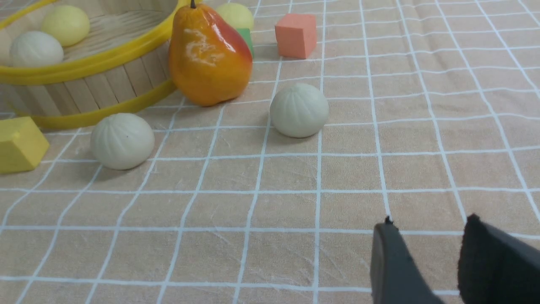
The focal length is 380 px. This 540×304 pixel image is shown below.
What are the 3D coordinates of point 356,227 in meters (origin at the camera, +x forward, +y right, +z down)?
(0.257, 0.053, 0.046)

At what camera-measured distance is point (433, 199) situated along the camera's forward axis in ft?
0.873

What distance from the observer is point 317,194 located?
283mm

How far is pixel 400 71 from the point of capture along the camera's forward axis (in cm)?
39.0

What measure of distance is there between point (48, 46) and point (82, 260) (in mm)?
250

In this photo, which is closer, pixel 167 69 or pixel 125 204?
pixel 125 204

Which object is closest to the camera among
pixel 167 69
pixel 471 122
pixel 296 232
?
pixel 296 232

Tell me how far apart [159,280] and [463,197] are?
0.211 meters

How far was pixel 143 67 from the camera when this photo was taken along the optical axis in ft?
1.242

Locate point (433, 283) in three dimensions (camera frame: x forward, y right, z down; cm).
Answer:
(22.0, 8.9, 7.1)

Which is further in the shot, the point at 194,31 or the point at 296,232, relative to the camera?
the point at 194,31

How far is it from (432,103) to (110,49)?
295mm

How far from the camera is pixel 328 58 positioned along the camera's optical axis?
42.8cm

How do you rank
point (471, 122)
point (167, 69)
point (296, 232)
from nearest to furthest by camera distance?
point (296, 232) < point (471, 122) < point (167, 69)

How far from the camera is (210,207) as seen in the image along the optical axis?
286 mm

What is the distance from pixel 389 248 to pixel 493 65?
35.7cm

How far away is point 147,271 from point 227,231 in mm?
57

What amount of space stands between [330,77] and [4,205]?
1.037 ft

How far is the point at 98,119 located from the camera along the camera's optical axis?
388mm

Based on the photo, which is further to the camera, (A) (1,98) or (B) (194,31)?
(A) (1,98)

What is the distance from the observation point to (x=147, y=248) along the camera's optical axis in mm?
267

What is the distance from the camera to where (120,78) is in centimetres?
36.9

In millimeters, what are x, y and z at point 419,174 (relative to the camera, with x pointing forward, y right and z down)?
(285, 105, 11)
